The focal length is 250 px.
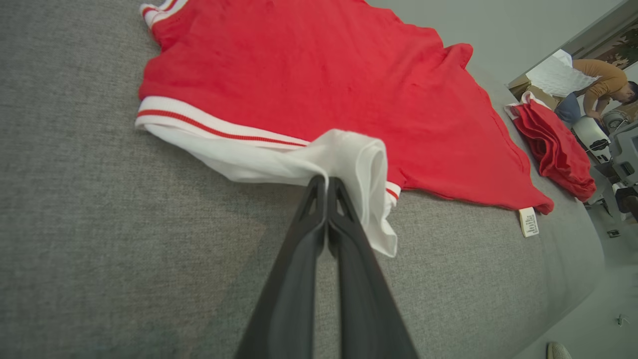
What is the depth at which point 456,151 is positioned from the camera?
0.734 ft

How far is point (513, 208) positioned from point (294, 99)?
0.765ft

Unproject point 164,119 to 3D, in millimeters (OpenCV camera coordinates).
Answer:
(-68, -24, 108)

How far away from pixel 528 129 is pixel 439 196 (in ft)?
0.867

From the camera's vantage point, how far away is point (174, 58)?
12.1 cm

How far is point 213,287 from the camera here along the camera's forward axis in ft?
0.328

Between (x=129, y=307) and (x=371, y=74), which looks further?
(x=371, y=74)

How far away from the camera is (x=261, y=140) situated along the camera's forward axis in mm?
131

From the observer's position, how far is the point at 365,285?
0.061 m

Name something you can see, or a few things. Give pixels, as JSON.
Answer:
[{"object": "person", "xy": [597, 82]}, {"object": "sleeve", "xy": [279, 159]}]

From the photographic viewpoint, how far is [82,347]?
7.8 centimetres

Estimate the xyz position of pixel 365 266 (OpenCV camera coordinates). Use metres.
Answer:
(0.013, 0.025, 0.066)

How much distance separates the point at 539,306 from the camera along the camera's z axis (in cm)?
21.3

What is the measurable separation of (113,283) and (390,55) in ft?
0.914

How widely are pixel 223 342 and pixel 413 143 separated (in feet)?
0.589

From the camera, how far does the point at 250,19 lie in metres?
0.169

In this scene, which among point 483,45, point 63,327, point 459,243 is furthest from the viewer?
point 483,45

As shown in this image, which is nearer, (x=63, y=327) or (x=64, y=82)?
(x=63, y=327)
